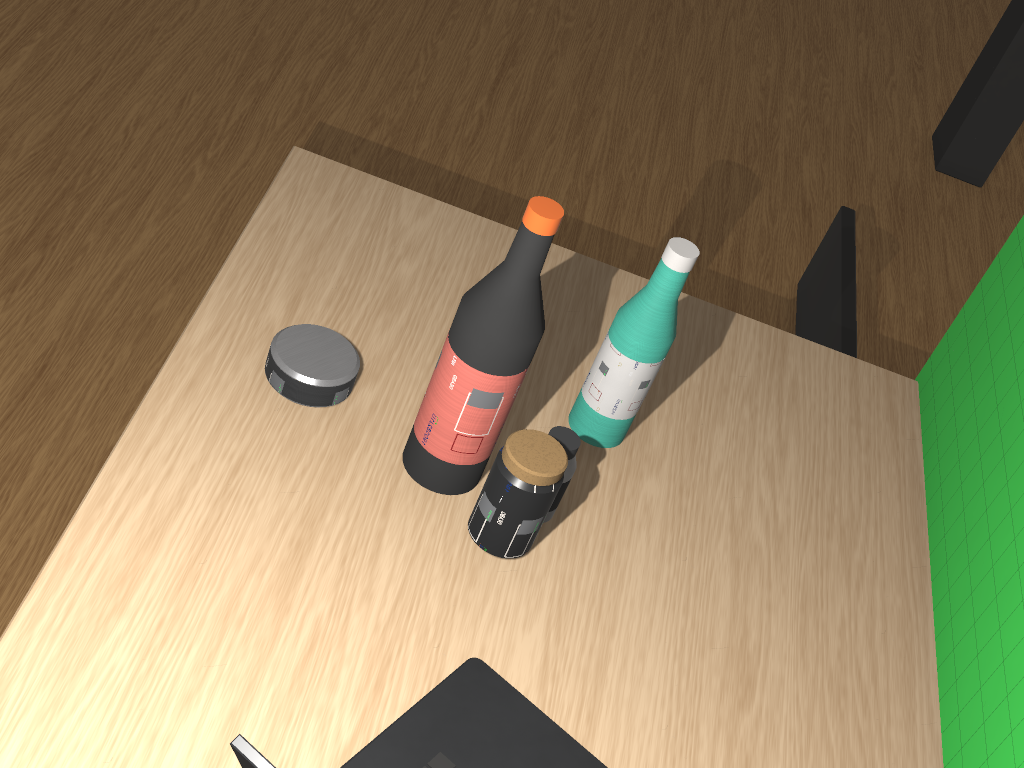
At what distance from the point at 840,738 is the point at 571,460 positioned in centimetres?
33.4

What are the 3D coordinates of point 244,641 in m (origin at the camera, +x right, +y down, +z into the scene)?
(-0.209, 0.201, 1.173)

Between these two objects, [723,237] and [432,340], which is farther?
[723,237]

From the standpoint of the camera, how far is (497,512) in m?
1.290

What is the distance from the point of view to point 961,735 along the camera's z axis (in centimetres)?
129.8

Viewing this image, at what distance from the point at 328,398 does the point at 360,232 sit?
0.291 metres

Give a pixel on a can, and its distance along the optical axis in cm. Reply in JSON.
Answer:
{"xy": [312, 365], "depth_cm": 138.2}

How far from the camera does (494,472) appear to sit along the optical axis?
4.208 ft

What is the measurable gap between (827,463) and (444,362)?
49.4 cm

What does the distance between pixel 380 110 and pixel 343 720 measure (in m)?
2.199

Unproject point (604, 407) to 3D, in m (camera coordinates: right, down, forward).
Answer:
(0.089, 0.023, 1.448)

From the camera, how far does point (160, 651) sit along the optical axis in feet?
3.747

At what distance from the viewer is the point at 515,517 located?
128.6cm

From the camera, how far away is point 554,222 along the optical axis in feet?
3.927

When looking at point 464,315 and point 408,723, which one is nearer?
point 408,723

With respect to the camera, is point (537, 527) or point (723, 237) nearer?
point (537, 527)

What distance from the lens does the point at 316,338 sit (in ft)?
4.631

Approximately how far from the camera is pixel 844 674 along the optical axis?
1355 mm
